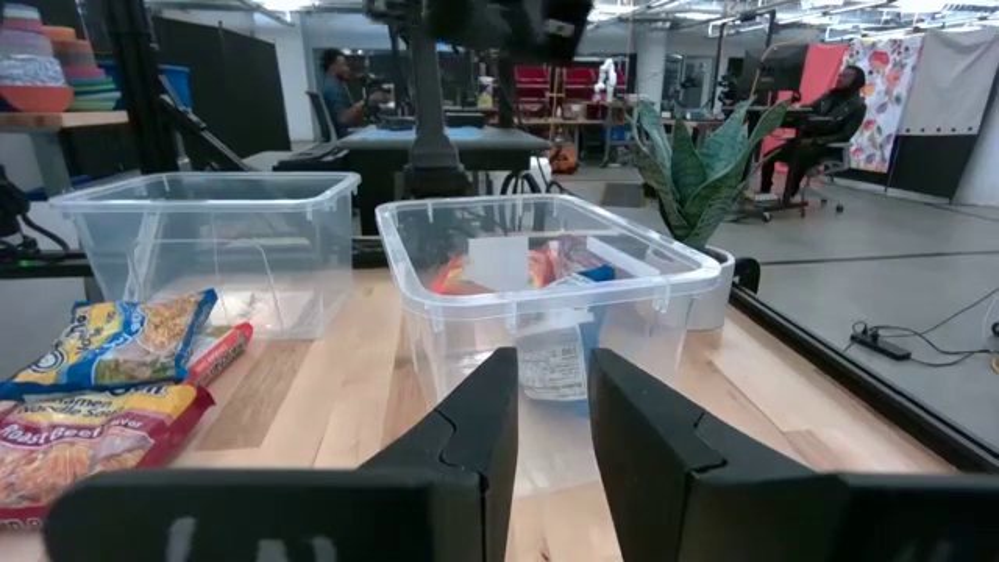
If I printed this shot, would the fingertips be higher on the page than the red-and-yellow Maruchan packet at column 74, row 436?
Yes.
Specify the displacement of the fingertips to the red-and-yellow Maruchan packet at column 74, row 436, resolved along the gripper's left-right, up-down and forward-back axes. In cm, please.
26.5 centimeters to the left, 13.1 centimeters down and 15.1 centimeters forward, gripper frame.
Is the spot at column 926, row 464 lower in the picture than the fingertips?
Yes.
